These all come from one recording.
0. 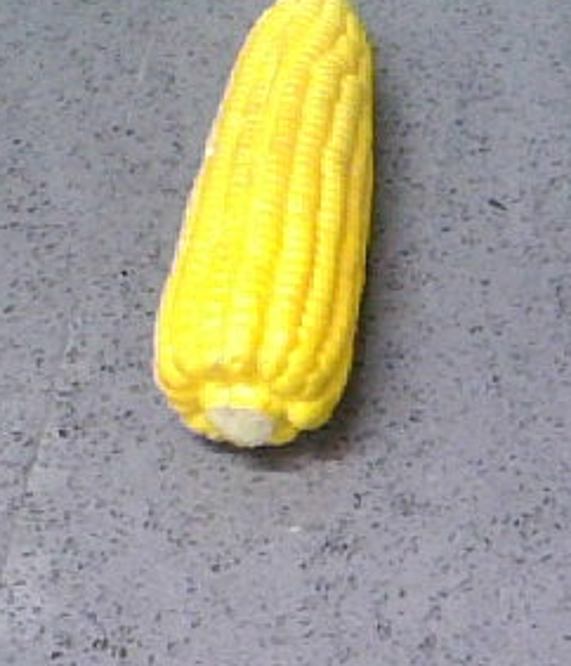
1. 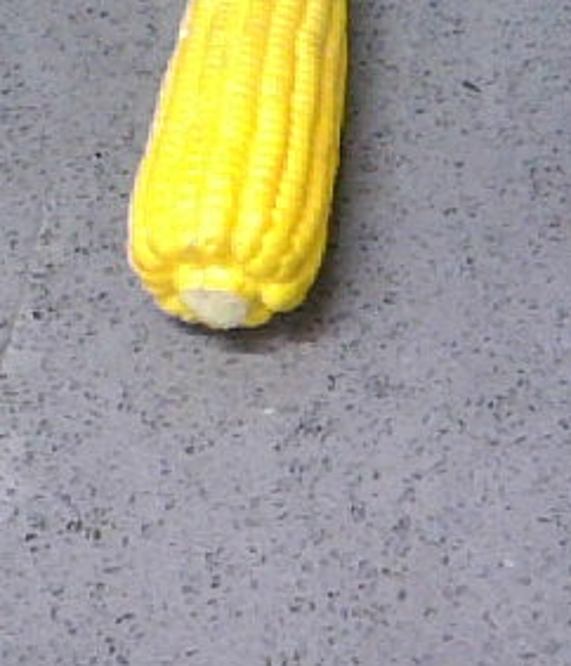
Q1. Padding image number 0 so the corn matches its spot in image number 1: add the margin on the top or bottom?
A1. bottom

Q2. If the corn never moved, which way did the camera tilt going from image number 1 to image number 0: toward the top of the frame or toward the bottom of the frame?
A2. toward the top of the frame

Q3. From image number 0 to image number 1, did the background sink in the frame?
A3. no

